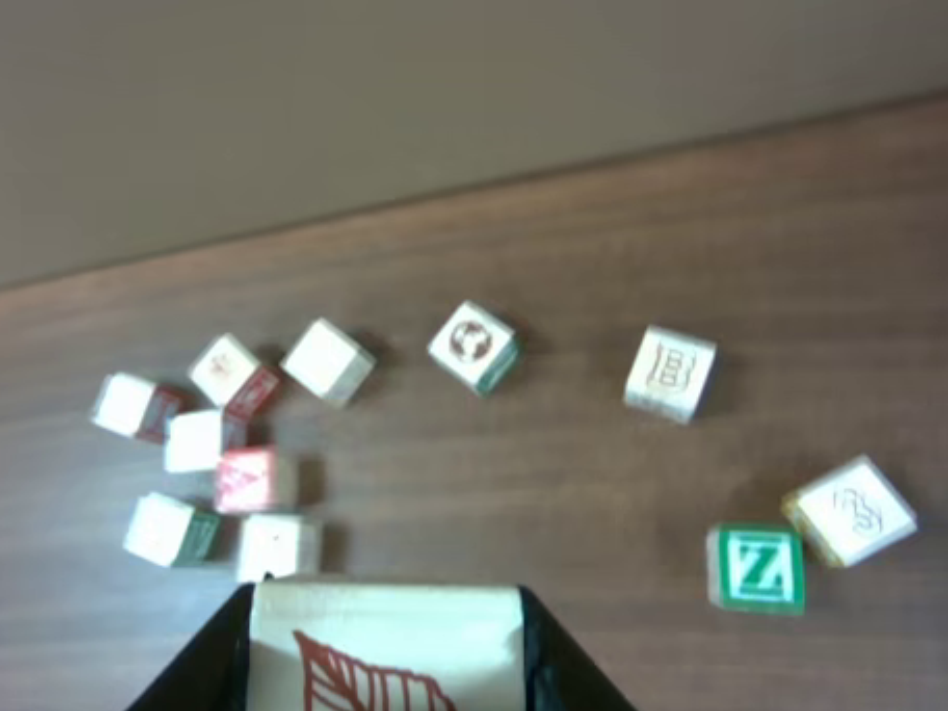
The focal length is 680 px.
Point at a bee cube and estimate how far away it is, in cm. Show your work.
Position in the image: (849, 512)
Edges: (829, 475), (871, 554)
Size in pixels = √((871 − 829)² + (554 − 475)²) = 89 px
True size ≈ 3.3 cm
Distance from the camera = focal length × true size ÷ size in pixels = 680 × 3.3 ÷ 89 = 25.2 cm
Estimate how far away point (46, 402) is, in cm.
43.2
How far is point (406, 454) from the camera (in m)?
0.351
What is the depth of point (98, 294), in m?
0.443
